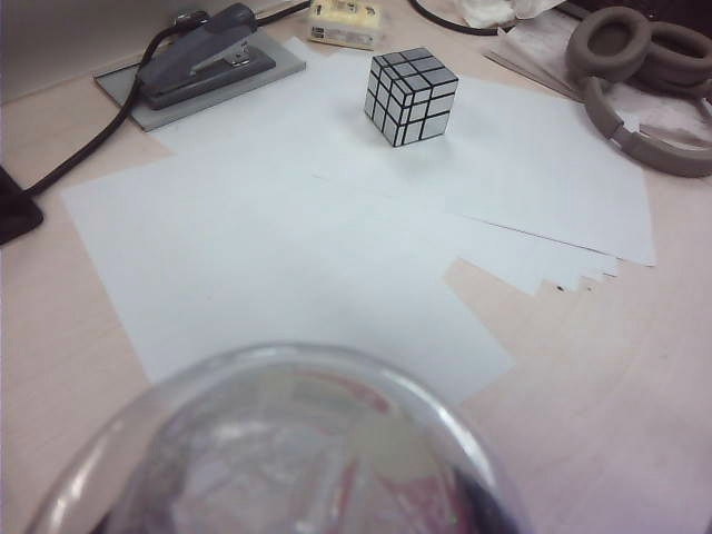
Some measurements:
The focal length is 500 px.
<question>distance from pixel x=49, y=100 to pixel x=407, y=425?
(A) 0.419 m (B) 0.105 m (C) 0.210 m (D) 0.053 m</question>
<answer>(A)</answer>
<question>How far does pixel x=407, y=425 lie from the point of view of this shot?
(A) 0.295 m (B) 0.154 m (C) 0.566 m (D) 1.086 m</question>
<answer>(A)</answer>
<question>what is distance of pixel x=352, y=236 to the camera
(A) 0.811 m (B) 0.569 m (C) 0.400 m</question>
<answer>(C)</answer>
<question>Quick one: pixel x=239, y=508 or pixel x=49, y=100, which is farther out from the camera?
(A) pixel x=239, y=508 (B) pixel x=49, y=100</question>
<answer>(B)</answer>
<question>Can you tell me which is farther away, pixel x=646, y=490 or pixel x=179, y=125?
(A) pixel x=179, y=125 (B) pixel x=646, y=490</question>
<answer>(A)</answer>
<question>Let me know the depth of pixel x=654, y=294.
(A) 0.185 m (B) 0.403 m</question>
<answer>(B)</answer>
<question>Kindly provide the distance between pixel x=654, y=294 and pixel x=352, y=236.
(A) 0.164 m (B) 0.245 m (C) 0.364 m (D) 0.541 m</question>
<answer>(B)</answer>
